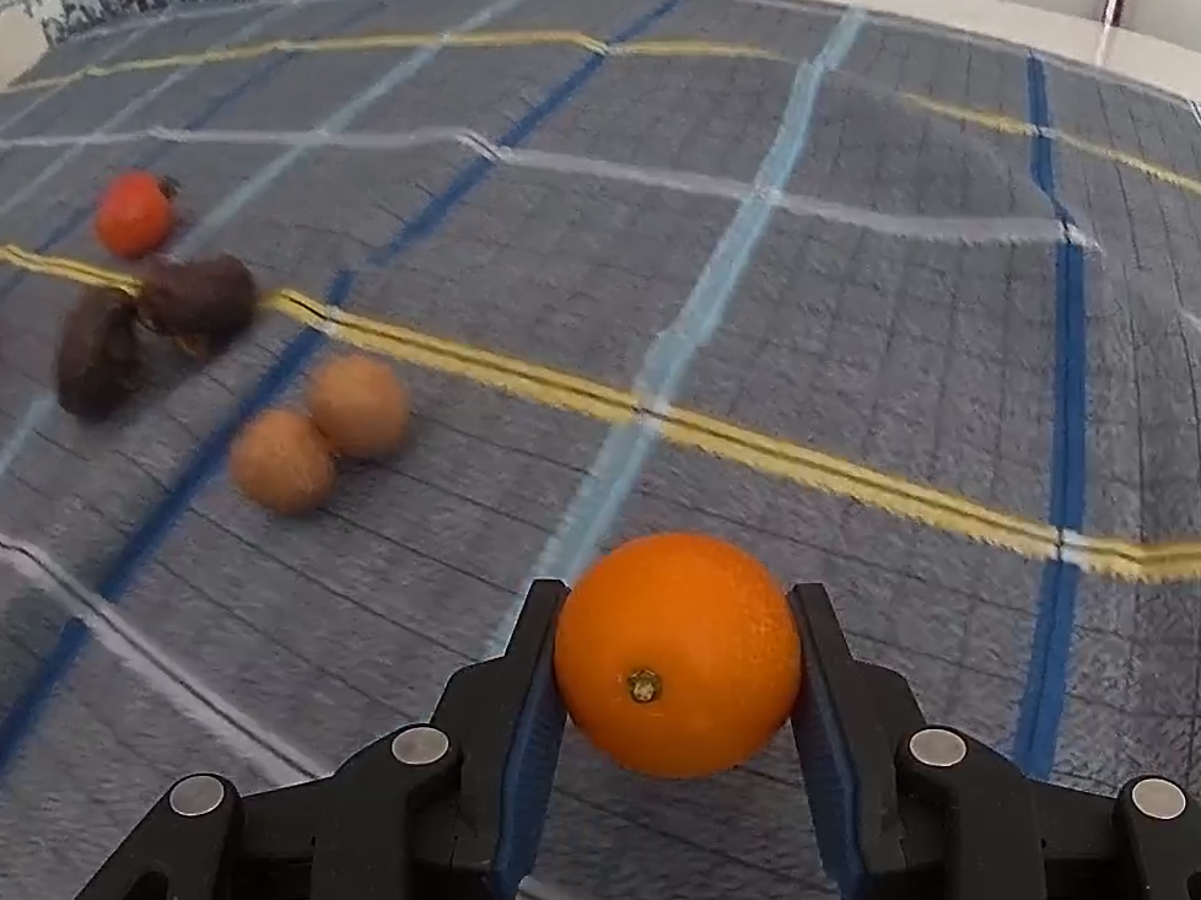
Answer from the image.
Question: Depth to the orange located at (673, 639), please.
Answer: Around 0.091 m.

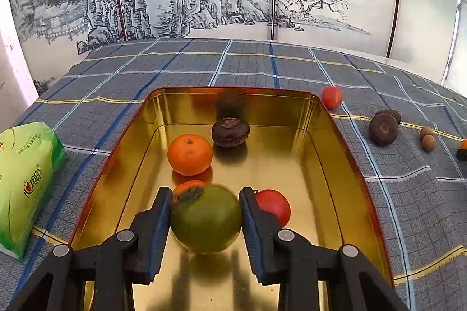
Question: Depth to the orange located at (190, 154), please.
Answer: Around 0.180 m.

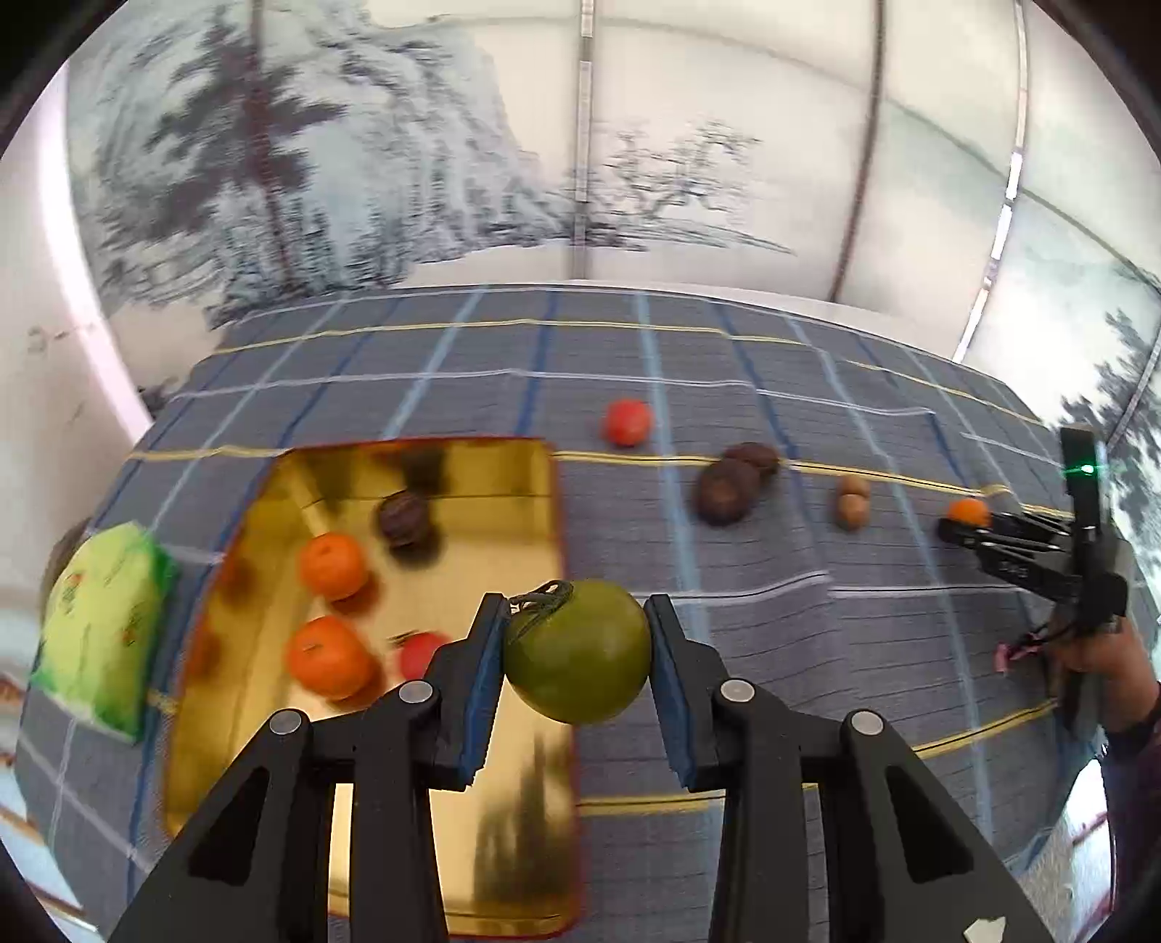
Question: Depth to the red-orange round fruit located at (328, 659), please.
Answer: Around 0.167 m.

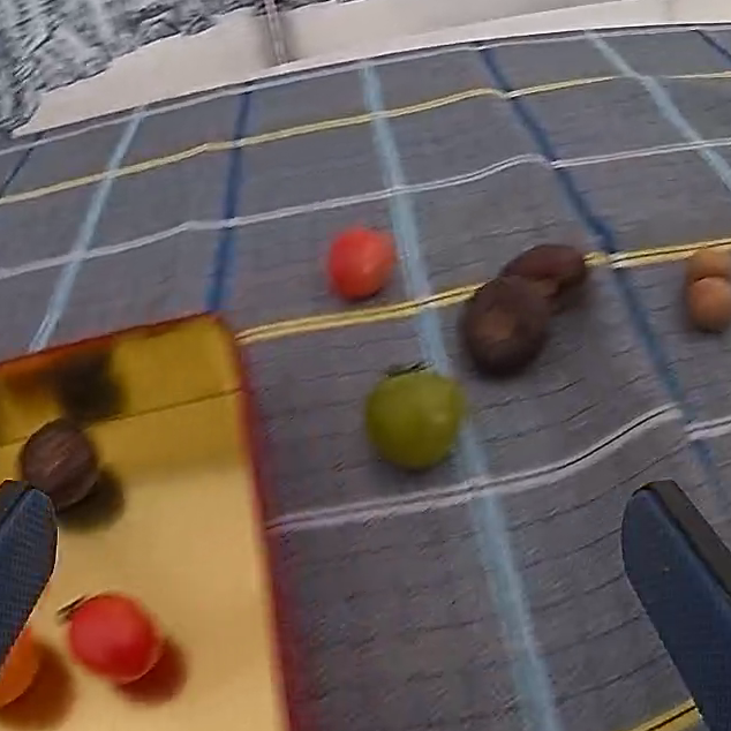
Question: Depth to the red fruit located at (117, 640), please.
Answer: Around 0.199 m.

